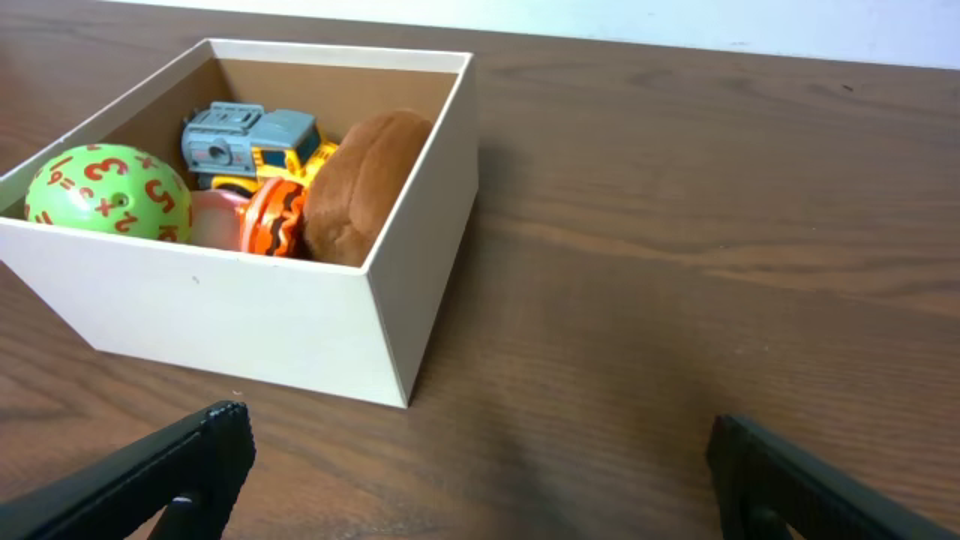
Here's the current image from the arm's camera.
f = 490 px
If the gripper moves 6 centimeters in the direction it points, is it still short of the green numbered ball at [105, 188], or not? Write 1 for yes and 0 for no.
1
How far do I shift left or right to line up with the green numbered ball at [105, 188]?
6.5 inches to the left.
